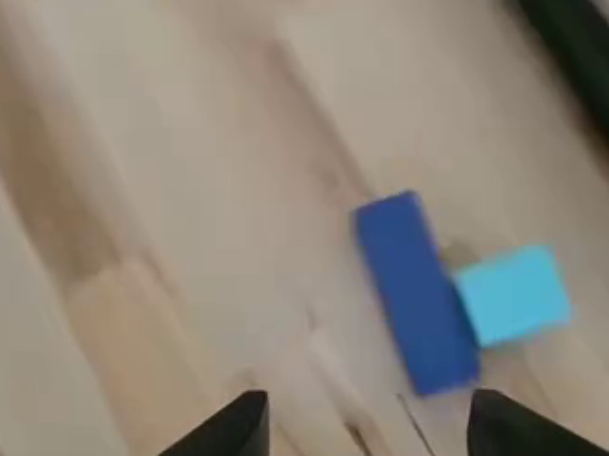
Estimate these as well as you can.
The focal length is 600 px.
Suppose the cyan cube near x=512, y=294 gets carried past the blue bar near x=416, y=292 to its far side. Would it go left or right across the image?
Answer: left
Splitting the photo down the middle, which half would be wrong to throw away if the blue bar near x=416, y=292 is needed, right or left?
Answer: right
Which half of a mirrored copy of this photo contains the cyan cube near x=512, y=294, right or left?
Answer: left
